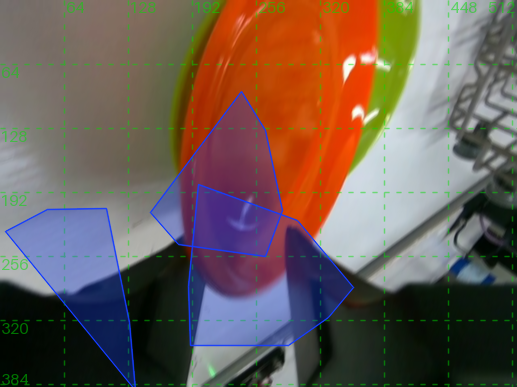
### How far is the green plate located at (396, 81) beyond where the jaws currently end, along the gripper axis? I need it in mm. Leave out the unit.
90

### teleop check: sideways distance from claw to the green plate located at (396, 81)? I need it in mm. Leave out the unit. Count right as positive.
+87

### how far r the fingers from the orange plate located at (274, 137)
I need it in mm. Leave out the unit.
47

